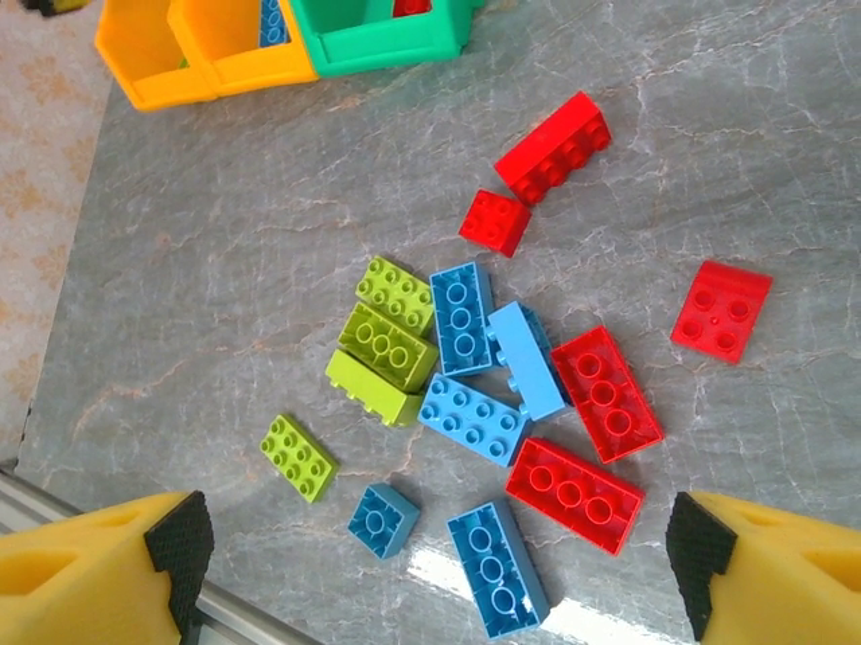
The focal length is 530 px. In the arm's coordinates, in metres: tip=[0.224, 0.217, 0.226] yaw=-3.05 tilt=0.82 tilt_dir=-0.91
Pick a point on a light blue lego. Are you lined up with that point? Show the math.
Light blue lego: at (506, 587)
Where the gripper would land if lowered vertically: (642, 459)
Offset right in the image ~ -0.069 m
Offset up in the image ~ -0.065 m
Image right, in the arm's axes = (cos(yaw), sin(yaw)) = (cos(-3.05), sin(-3.05)) = (-0.996, -0.091)
Image up, in the arm's axes = (-sin(yaw), cos(yaw)) = (0.091, -0.996)
Move = offset right * image right + offset up * image up = -0.069 * (-0.996, -0.091) + (-0.065) * (0.091, -0.996) = (0.063, 0.071) m
Target = tip + move = (0.224, 0.217) + (0.063, 0.071) = (0.287, 0.288) m
Length of the move = sqrt(0.063**2 + 0.071**2) = 0.095 m
Lined up (within 0.02 m)? 0.095 >= 0.02, so no
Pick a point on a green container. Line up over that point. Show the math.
Green container: at (354, 36)
Where the gripper would land if lowered vertically: (642, 459)
Offset right in the image ~ -0.158 m
Offset up in the image ~ 0.286 m
Image right, in the arm's axes = (cos(yaw), sin(yaw)) = (cos(-3.05), sin(-3.05)) = (-0.996, -0.091)
Image up, in the arm's axes = (-sin(yaw), cos(yaw)) = (0.091, -0.996)
Move = offset right * image right + offset up * image up = -0.158 * (-0.996, -0.091) + 0.286 * (0.091, -0.996) = (0.183, -0.270) m
Target = tip + move = (0.224, 0.217) + (0.183, -0.270) = (0.407, -0.053) m
Length of the move = sqrt(0.183**2 + (-0.270)**2) = 0.326 m
Lined up before the move (within 0.02 m)? 0.326 >= 0.02, so no
